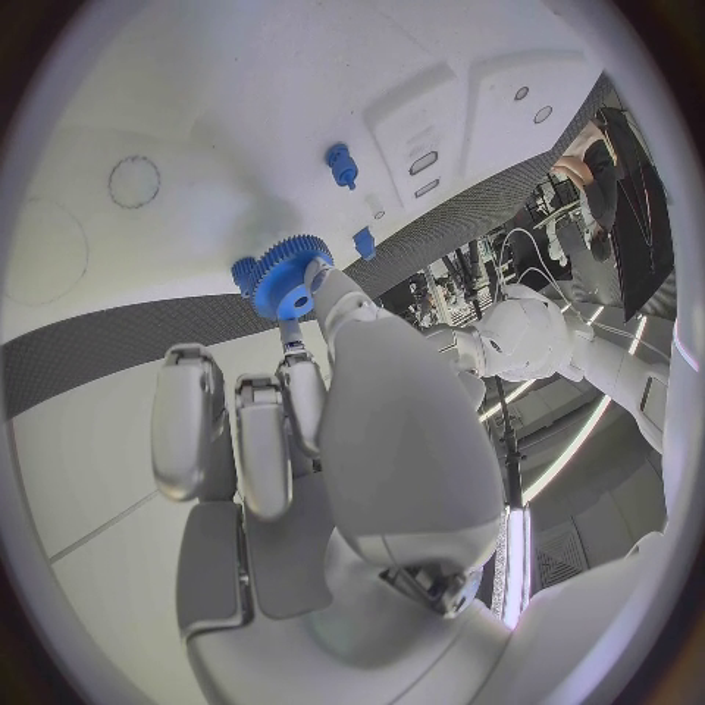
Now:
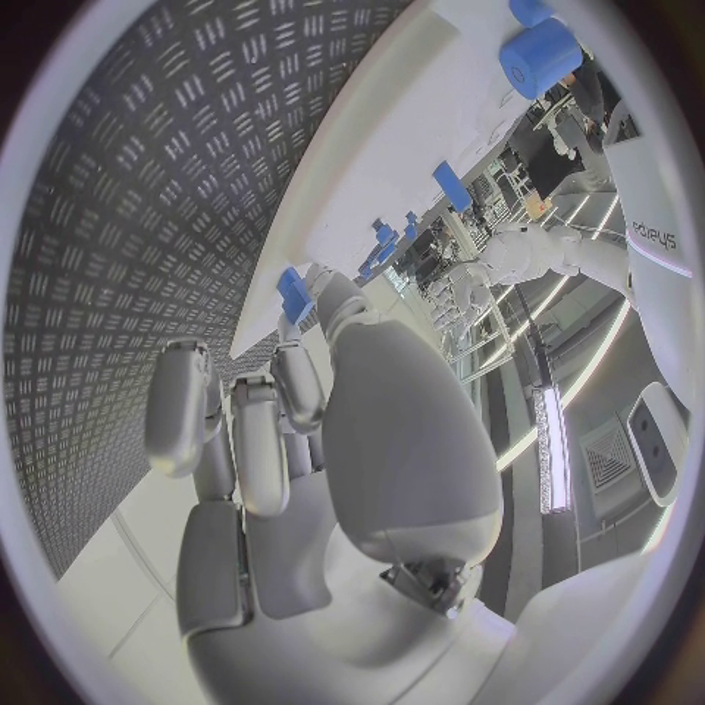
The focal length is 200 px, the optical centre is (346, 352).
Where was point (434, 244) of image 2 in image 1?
[412, 307]
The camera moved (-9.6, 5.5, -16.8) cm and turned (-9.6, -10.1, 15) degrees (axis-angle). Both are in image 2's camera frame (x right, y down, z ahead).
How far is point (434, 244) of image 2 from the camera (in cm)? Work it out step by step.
In image 1: (412, 307)
Lens distortion: too large to triangulate
Estimated depth ≈ 173.6 cm
